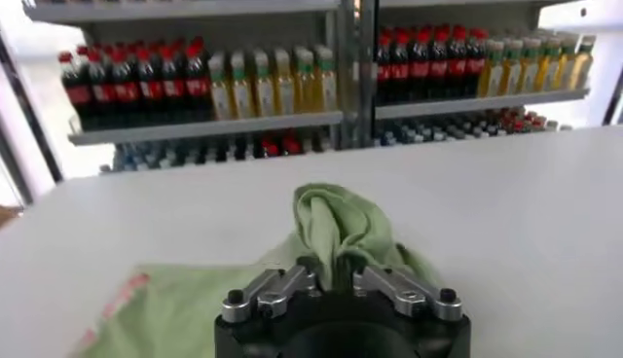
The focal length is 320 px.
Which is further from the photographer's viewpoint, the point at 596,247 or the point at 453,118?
the point at 453,118

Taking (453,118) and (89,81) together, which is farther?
(453,118)

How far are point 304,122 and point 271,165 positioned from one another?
0.558 meters

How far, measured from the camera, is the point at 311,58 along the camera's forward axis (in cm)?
105.3

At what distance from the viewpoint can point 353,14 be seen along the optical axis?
3.025 feet

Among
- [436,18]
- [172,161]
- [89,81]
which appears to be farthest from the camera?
[436,18]

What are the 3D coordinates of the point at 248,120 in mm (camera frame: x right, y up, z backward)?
(-211, 214, -1074)

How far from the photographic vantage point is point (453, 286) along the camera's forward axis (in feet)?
1.030

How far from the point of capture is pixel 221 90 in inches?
40.79

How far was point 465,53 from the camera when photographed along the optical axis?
1.118m

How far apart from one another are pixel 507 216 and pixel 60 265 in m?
0.545

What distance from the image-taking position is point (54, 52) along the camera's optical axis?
1.370 meters

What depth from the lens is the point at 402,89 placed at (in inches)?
45.08

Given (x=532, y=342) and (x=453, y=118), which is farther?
(x=453, y=118)

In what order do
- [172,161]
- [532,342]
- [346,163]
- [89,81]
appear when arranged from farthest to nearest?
1. [172,161]
2. [89,81]
3. [346,163]
4. [532,342]

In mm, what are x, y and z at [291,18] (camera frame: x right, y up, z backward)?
(-80, 653, -1263)

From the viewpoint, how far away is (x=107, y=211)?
458mm

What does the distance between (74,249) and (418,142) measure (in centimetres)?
110.3

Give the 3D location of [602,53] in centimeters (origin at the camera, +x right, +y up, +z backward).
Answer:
(152.7, 69.0, -167.7)

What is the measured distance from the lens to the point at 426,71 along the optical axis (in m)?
1.124

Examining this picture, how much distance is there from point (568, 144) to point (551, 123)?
92.1cm

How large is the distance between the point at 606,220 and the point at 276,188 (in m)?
0.438

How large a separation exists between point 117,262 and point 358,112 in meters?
0.834
